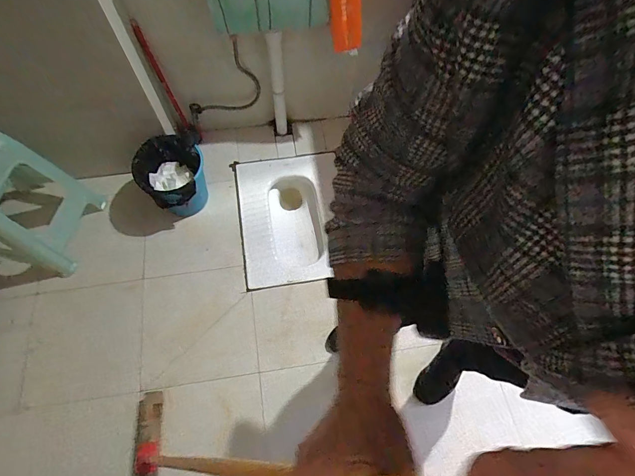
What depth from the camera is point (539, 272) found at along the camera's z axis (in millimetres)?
214

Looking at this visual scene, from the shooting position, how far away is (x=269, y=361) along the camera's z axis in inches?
47.12

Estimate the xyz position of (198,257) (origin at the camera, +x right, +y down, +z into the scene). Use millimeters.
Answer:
(-458, 76, 1308)

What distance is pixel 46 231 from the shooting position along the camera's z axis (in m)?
1.183

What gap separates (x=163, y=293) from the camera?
1236mm

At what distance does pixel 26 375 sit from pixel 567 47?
5.009 feet

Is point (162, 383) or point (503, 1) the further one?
point (162, 383)

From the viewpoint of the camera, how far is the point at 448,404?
3.892 feet

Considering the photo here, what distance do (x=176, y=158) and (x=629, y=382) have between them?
1.282 meters

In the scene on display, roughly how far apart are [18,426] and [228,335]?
2.260ft

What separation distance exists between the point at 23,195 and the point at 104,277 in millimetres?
447

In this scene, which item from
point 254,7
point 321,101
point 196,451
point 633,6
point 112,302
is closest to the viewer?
point 633,6

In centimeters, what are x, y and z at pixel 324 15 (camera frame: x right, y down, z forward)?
(2.0, -66.3, 104.6)

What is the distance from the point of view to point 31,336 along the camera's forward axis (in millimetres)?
1141

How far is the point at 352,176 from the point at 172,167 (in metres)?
1.078

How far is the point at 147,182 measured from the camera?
1215 millimetres

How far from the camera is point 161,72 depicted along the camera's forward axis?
3.766ft

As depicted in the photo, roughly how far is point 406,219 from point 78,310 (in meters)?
1.327

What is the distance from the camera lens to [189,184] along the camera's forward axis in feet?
3.848

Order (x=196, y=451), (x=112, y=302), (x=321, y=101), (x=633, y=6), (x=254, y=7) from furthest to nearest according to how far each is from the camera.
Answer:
(x=321, y=101), (x=112, y=302), (x=196, y=451), (x=254, y=7), (x=633, y=6)

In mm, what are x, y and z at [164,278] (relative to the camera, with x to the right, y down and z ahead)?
(-570, 149, 1255)

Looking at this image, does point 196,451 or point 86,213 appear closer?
point 196,451

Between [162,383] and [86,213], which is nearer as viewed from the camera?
[162,383]
